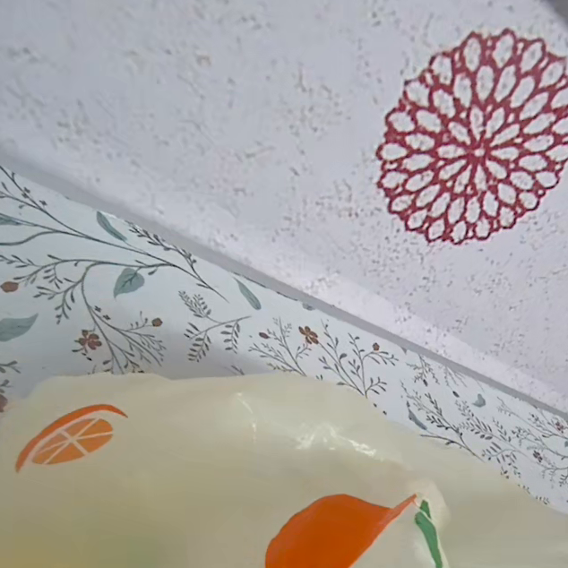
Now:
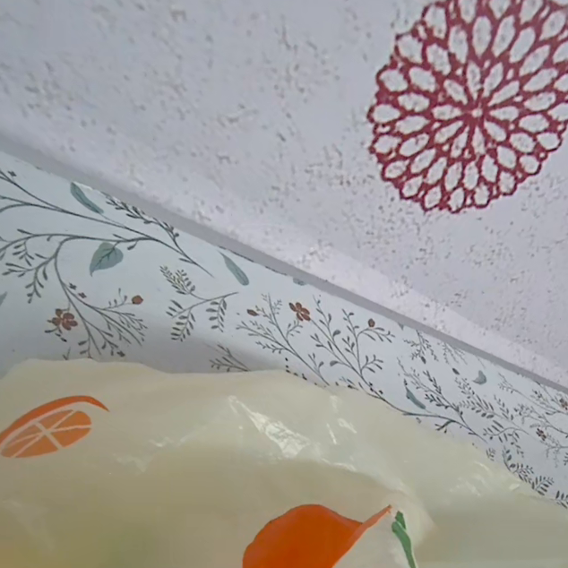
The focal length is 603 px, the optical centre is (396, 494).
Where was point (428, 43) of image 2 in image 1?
[435, 89]
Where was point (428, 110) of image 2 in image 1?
[433, 149]
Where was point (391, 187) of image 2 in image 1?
[396, 219]
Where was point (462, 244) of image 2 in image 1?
[464, 273]
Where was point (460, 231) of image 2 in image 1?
[462, 261]
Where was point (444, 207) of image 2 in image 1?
[447, 238]
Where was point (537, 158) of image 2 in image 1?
[536, 194]
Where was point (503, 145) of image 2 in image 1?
[504, 182]
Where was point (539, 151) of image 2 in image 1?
[538, 189]
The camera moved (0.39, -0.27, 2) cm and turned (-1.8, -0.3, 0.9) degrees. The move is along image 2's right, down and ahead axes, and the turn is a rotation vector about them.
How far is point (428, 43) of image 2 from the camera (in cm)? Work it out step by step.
Same point in image 1: (435, 89)
Lens distortion: small, but non-square pixels can throw off triangulation
Estimated depth ~ 42.0 cm
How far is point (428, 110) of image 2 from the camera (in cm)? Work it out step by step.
Same point in image 1: (433, 149)
Lens distortion: small, but non-square pixels can throw off triangulation
Estimated depth ~ 45.8 cm
